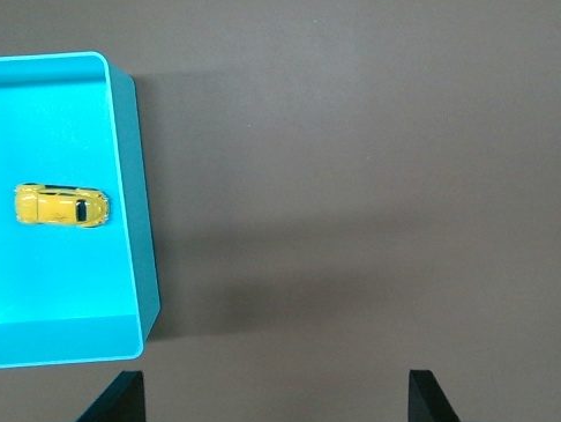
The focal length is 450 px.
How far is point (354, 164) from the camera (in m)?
0.550
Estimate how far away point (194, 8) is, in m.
0.508
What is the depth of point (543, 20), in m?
0.525
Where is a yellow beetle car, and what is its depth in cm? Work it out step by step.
Position in the image: (50, 204)
Edges: (60, 223), (62, 186)
Apparent size = √((62 - 60)² + (223 - 186)²) = 37 px
Real size ≈ 4.4 cm
Depth = focal length × real size / apparent size = 450 × 4.4 / 37 = 53.5 cm
